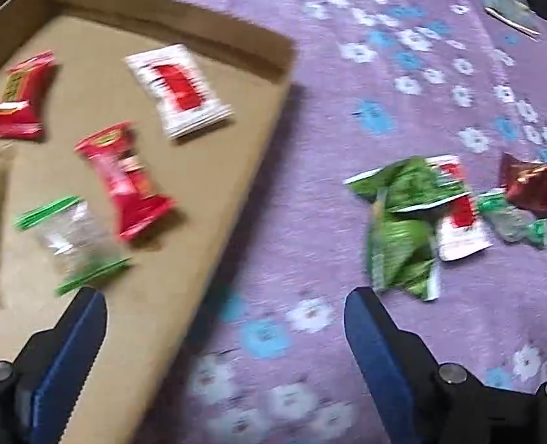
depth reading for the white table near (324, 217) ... White table not visible
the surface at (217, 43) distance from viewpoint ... 9.3 in
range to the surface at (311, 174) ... 9.0 in
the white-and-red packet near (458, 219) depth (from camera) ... 8.4 in
